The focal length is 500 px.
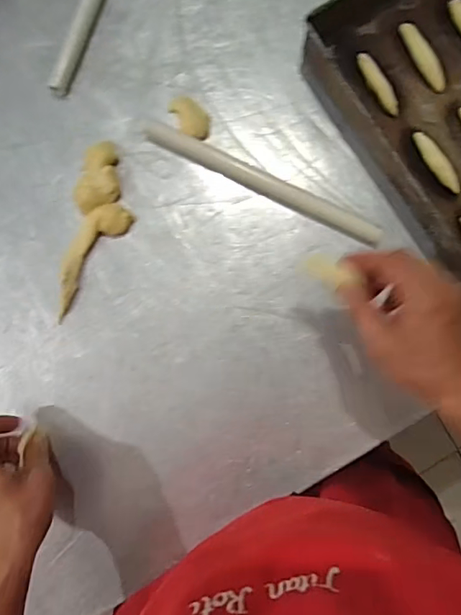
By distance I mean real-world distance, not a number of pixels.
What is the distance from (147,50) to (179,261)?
25.0cm

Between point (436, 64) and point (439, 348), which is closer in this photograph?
point (439, 348)

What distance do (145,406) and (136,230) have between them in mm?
197

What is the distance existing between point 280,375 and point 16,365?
29.1 cm

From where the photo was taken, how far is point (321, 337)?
56.3cm

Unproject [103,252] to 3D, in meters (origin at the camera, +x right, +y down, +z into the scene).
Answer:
(-0.143, -0.062, 0.567)

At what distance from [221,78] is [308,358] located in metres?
0.34

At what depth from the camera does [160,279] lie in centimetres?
56.8

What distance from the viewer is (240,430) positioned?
55.6cm

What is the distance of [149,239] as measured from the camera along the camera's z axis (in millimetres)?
572

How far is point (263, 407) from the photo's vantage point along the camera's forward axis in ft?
1.84

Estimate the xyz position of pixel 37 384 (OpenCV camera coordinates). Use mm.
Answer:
(-213, 85, 558)

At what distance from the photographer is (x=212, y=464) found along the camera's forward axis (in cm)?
55.0

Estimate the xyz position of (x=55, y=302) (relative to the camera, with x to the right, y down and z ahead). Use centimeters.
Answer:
(-19.7, -0.6, 57.2)

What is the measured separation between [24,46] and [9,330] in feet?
1.06

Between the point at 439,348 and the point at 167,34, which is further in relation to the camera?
the point at 167,34

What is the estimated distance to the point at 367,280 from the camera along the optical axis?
1.416ft

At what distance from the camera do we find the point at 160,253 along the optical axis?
0.57 metres

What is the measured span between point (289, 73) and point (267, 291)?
25.7 centimetres

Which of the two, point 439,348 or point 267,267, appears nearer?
point 439,348

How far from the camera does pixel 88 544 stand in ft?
1.82
